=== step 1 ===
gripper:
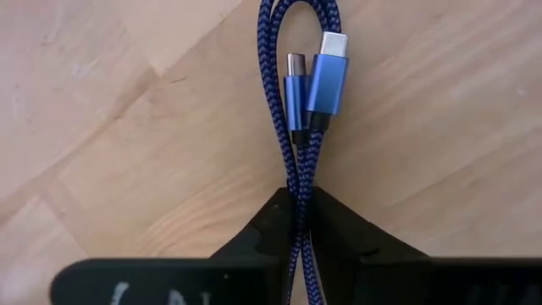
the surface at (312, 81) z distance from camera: 9.0 centimeters
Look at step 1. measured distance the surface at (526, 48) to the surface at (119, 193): 19.5 centimeters
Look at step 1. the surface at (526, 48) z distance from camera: 10.3 centimeters
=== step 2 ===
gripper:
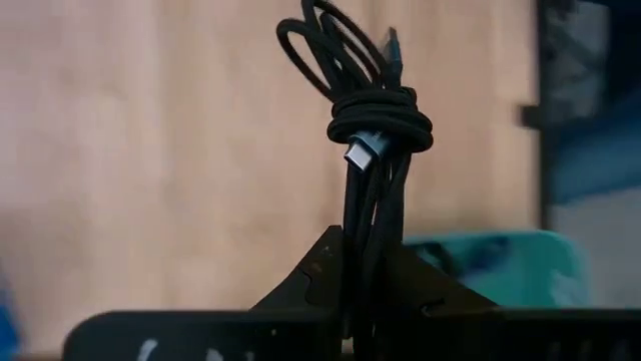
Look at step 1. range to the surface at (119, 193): 14.8 centimeters
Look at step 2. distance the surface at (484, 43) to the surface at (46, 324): 62.5 centimeters
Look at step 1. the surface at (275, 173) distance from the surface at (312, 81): 5.3 centimeters
